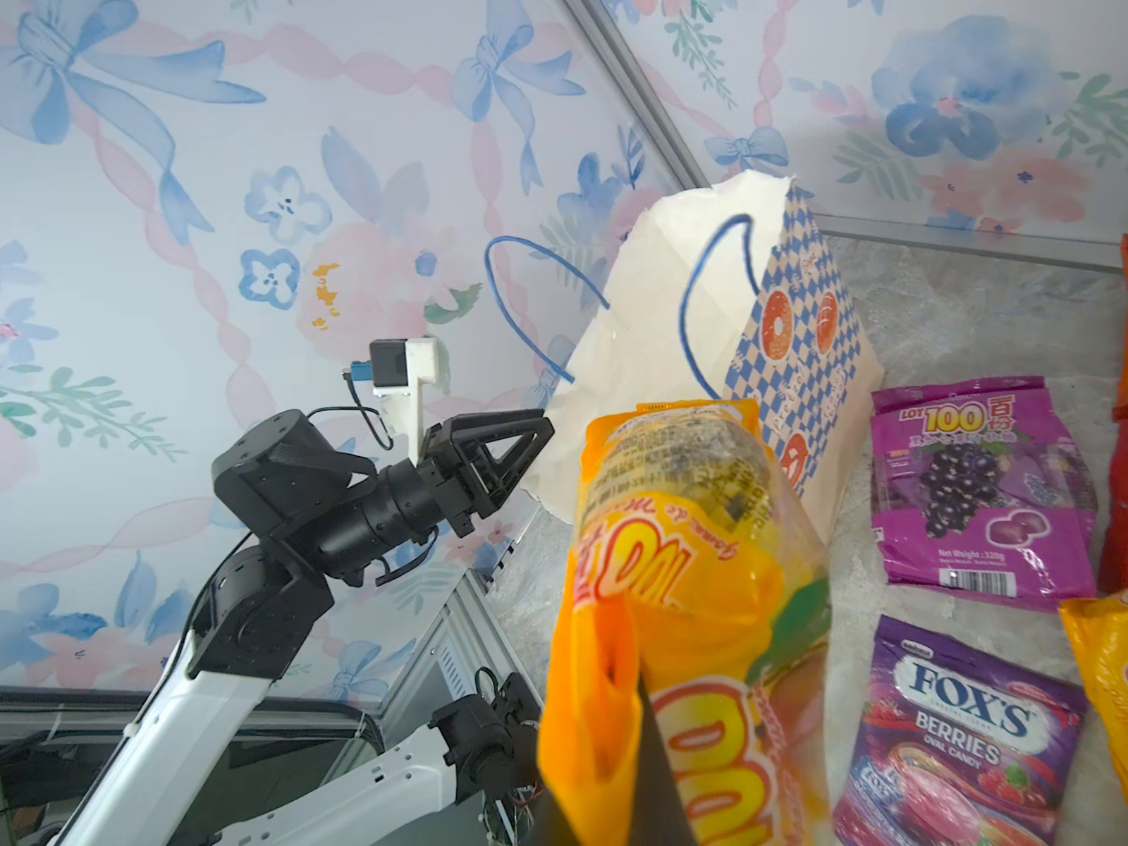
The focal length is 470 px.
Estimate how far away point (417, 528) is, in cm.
37.8
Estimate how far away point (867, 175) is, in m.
0.579
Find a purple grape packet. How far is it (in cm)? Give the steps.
Location: (985, 491)
Edge pixels: (983, 379), (984, 601)
Apparent size = sqrt((984 - 983)**2 + (601 - 379)**2) = 222 px
Physical size ~ 17.7 cm
Depth = focal length * physical size / apparent size = 470 * 17.7 / 222 = 37.5 cm
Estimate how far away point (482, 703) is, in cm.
55.8
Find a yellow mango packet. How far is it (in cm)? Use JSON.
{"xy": [665, 559], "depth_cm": 8.9}
